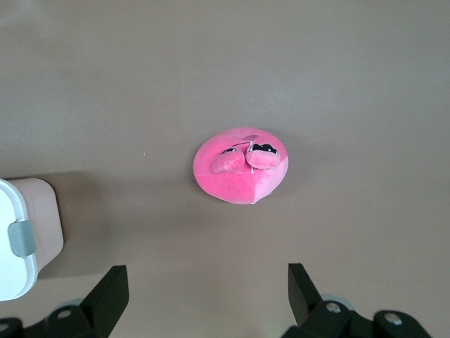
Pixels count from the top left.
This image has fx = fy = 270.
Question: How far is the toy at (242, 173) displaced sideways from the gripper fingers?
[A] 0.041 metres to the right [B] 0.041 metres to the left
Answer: [A] 0.041 metres to the right

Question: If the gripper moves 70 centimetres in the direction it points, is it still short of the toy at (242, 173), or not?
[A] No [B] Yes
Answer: [A] No

